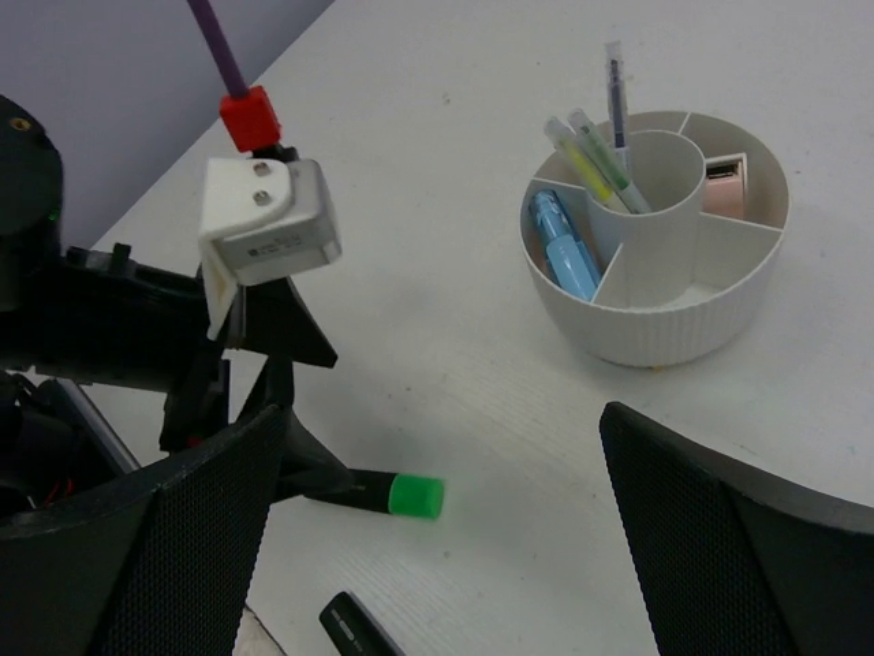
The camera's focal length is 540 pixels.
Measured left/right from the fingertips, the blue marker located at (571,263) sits 7.5 cm right.
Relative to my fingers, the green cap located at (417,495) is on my left.
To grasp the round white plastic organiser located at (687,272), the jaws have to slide right.
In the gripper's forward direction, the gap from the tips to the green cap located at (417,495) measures 6.3 cm.
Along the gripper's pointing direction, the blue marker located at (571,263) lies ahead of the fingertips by 15.7 cm.
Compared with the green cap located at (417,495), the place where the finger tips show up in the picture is higher.
